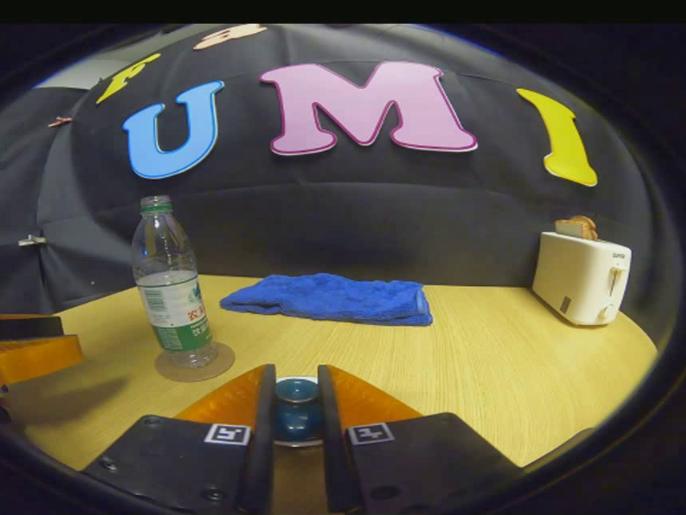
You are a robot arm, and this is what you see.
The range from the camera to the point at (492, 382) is 20 centimetres.
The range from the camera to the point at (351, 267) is 53 centimetres.
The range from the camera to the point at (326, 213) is 50 centimetres.
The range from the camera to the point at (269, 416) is 8 centimetres.
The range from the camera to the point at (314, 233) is 52 centimetres.
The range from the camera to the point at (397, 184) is 46 centimetres.
